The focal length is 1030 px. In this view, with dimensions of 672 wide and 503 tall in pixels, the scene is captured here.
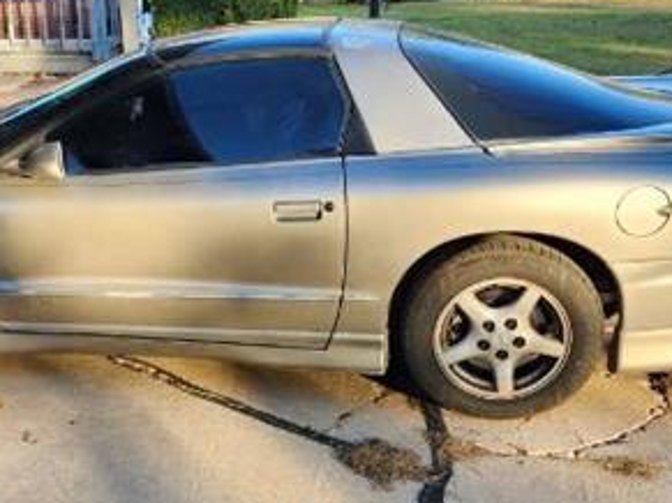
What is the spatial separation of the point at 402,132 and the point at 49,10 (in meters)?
11.8

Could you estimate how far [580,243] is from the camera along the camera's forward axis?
4.00 m

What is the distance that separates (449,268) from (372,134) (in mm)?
594

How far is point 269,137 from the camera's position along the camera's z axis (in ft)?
13.6

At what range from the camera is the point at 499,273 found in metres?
4.04

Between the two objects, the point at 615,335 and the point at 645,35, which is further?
the point at 645,35

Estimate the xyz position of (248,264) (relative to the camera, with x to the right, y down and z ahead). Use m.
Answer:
(-0.35, 0.05, 4.07)

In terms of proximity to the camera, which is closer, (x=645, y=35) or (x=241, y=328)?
(x=241, y=328)

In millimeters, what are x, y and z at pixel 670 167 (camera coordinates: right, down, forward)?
(1204, -292, 3988)

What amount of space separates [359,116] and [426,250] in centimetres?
58

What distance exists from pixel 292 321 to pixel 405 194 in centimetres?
66

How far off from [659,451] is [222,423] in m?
1.69

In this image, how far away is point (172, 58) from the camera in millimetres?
4280

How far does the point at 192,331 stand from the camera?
13.7 ft

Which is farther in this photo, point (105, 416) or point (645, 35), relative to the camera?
point (645, 35)

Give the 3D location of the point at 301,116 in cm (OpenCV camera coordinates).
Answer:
(-14, -52, 414)

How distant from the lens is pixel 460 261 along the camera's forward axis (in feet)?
13.3

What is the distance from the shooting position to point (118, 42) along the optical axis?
14.4 m

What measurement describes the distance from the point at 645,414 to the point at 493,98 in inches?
56.1

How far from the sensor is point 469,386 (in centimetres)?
417

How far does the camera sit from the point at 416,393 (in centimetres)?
447
